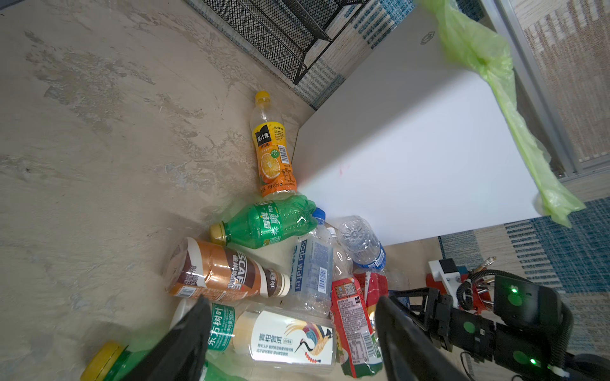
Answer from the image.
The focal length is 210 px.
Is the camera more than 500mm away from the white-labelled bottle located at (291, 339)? No
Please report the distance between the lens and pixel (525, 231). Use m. 0.658m
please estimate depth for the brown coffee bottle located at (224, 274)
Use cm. 23.8cm
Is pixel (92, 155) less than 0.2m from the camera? No
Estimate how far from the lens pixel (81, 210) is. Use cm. 23.2cm
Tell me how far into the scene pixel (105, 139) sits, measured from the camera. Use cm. 27.1cm
